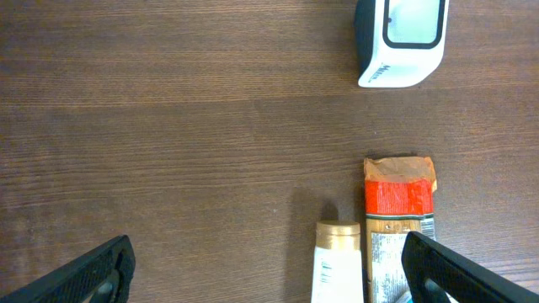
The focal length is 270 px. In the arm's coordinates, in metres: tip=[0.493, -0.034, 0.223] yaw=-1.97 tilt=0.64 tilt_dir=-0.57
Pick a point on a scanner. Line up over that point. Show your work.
Scanner: pixel (401, 38)
Spot straight below the gripper: (244, 215)
Offset right in the image ~ 0.169 m
Offset up in the image ~ 0.198 m
Image right, in the arm's axes = (cos(yaw), sin(yaw)) = (cos(-1.97), sin(-1.97)) = (-0.389, -0.921)
Image up, in the arm's axes = (-sin(yaw), cos(yaw)) = (0.921, -0.389)
Move = offset right * image right + offset up * image up = 0.169 * (-0.389, -0.921) + 0.198 * (0.921, -0.389) = (0.117, -0.233) m
Goal = tip + move = (0.493, -0.034) + (0.117, -0.233) = (0.610, -0.267) m
Distance to move = sqrt(0.117**2 + (-0.233)**2) = 0.261 m
Lined up before moving (within 0.02 m)? 0.261 >= 0.02, so no
